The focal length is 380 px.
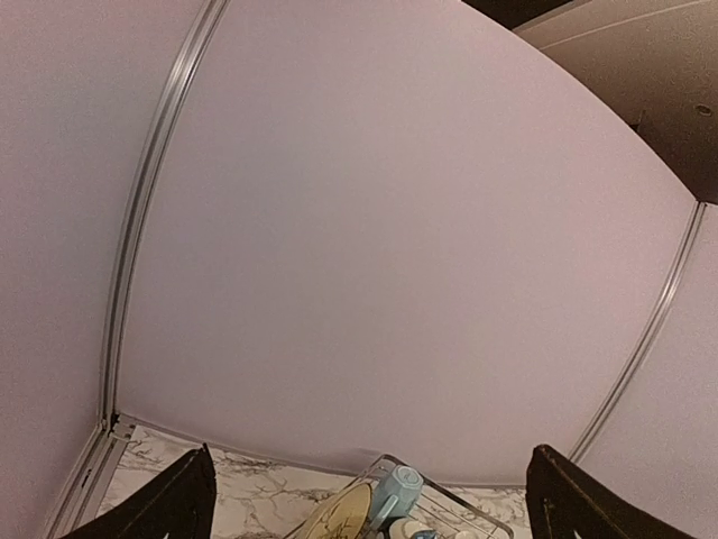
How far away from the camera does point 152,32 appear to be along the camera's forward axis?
1.049ft

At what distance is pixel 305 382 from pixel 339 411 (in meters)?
0.10

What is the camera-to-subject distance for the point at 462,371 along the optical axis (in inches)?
29.10

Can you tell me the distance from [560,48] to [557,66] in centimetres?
109.1

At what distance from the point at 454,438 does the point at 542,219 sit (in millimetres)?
514

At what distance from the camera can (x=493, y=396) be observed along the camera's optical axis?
78.0 cm

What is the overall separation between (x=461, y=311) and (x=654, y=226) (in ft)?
1.86

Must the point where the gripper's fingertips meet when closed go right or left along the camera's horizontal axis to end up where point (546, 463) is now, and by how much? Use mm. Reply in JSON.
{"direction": "right", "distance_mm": 45}

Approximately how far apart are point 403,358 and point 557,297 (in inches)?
13.93

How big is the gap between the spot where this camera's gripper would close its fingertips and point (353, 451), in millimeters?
732

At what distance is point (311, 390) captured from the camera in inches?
26.96

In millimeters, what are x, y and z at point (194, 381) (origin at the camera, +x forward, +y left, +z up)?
(637, 318, -193)

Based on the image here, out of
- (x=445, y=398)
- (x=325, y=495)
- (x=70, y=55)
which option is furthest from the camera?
(x=445, y=398)

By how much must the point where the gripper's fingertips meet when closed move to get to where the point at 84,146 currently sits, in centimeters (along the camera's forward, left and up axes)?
(20.0, 28.4, 18.4)

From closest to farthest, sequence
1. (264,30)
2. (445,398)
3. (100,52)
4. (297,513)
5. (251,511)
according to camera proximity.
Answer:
(100,52)
(264,30)
(251,511)
(297,513)
(445,398)

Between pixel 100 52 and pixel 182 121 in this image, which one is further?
pixel 182 121

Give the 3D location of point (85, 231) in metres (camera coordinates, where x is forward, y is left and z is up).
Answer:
(0.369, 0.339, 0.055)

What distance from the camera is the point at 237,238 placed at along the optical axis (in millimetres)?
576

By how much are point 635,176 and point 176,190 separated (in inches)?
36.35

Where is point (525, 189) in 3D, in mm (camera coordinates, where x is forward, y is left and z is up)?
(644, -294, 162)

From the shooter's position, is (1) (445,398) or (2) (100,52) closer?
(2) (100,52)

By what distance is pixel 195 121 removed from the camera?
50.5 cm

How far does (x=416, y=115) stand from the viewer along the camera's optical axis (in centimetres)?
56.6

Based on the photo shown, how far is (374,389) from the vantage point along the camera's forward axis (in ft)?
2.33

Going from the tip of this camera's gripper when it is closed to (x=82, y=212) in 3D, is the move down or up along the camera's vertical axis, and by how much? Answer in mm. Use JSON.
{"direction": "up", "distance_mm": 126}

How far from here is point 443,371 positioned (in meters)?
0.73

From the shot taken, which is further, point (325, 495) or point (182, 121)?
point (325, 495)
